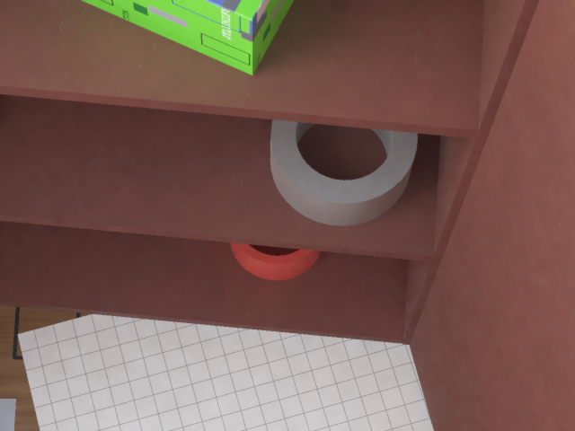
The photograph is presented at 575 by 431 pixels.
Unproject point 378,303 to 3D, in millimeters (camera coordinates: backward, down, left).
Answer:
(-1321, 85, -87)

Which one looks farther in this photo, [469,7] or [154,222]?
[154,222]

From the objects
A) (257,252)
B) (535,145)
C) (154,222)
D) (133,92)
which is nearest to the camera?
(535,145)

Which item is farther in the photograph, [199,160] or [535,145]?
[199,160]

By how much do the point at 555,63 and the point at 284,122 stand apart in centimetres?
39.1

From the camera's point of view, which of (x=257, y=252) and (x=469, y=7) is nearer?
(x=469, y=7)

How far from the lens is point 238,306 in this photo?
4.320ft

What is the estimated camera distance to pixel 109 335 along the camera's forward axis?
1.316 m

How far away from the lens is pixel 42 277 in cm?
132.3

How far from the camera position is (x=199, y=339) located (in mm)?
1316

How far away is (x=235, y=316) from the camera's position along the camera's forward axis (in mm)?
1313

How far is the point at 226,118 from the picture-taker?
1.129 m

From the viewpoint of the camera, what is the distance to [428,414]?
1.295m

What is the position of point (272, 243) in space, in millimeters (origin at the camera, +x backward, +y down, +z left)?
(-1096, 23, 12)

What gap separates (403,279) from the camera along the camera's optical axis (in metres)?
1.330

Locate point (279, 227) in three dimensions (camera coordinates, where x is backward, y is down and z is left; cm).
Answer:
(-109.5, 1.0, 0.6)

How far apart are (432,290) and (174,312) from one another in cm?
28.2

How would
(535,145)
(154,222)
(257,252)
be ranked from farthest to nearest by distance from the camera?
(257,252), (154,222), (535,145)

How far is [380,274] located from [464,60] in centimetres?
47.1

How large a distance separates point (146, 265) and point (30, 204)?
0.249 m

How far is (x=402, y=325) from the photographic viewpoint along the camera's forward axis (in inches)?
51.71

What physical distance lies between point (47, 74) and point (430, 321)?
1.483 ft

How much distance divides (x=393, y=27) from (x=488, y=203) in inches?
5.18
